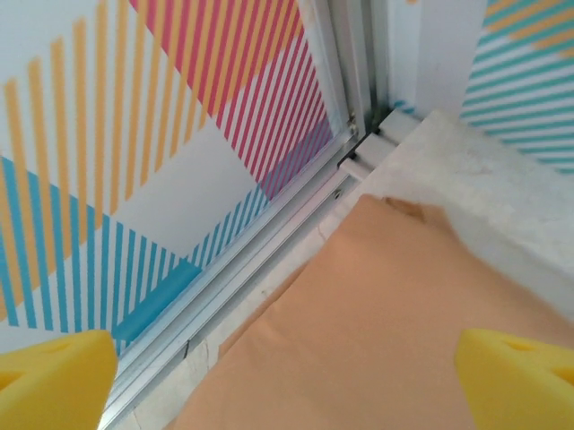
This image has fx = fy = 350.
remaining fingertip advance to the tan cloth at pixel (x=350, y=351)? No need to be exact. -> 7 cm
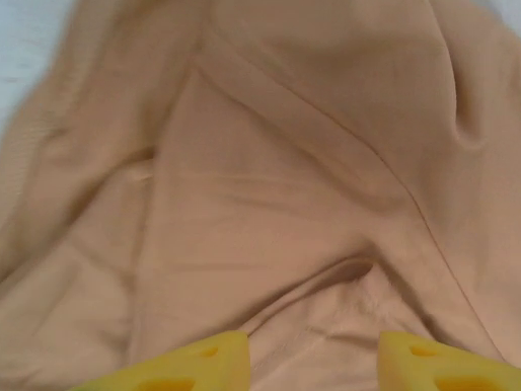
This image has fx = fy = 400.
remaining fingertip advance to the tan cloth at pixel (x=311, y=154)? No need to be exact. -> 7 cm
